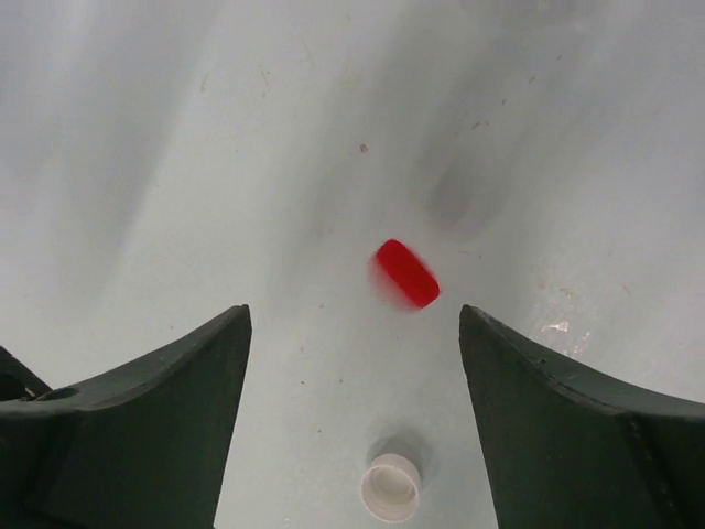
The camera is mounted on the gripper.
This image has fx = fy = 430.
Is the white cap positioned to the left or right of the gripper in this frame?
right
In this picture, how far from the camera is the white cap?
23.0 cm
